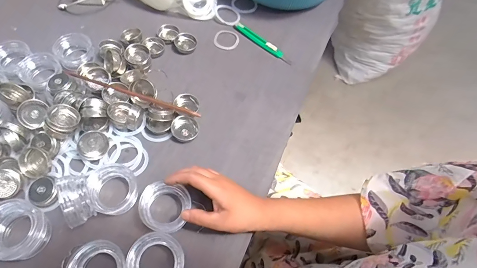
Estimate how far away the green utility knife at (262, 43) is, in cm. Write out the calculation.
Edges: (234, 25), (290, 63)
True size parallel to the image plane ≈ 13.8 cm
Apparent size = sqrt((290 - 234)^2 + (63 - 25)^2) = 68 px
Focal length ≈ 280 px
Depth = focal length * true size / apparent size = 280 * 13.8 / 68 = 56.8 cm
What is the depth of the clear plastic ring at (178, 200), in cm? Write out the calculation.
Edges: (137, 207), (191, 207)
True size parallel to the image plane ≈ 7.3 cm
Apparent size = 191 - 137 = 54 px
Depth = focal length * true size / apparent size = 280 * 7.3 / 54 = 37.9 cm
